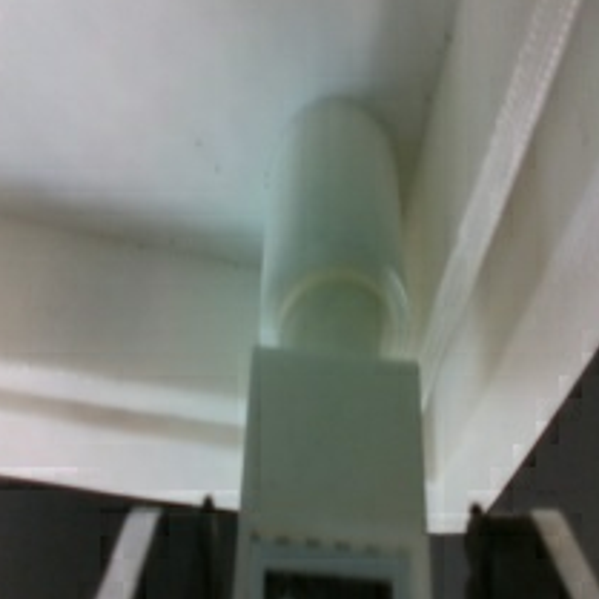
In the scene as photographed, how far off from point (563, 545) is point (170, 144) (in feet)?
0.313

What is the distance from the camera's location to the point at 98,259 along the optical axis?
125 millimetres

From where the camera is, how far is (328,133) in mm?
103

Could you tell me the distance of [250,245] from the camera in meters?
0.125

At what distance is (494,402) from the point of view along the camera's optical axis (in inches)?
4.31

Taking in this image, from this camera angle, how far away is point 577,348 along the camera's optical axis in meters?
0.099

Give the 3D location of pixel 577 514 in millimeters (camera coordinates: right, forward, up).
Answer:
(124, 199, -54)

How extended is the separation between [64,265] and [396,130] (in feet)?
0.293

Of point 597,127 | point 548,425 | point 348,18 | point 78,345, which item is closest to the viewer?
point 597,127

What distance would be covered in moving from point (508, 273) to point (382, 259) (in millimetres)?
27

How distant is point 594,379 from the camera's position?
15.4cm

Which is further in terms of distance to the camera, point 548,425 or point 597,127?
point 548,425

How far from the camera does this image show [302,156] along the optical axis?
0.339 feet

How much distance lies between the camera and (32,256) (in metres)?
0.123

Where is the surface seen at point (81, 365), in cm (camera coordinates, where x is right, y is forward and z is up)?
(-5.4, 11.5, -0.9)

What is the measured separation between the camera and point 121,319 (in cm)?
12.0

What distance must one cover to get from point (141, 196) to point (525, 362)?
0.096 m

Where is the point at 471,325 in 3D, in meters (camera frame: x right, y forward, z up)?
(0.041, 0.107, -0.003)

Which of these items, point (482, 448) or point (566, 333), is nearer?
point (566, 333)

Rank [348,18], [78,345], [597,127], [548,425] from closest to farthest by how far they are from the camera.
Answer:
[597,127] → [348,18] → [78,345] → [548,425]

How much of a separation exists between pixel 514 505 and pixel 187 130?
16.5 cm

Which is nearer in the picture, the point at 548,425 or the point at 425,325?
the point at 425,325

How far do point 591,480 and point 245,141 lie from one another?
0.545 feet
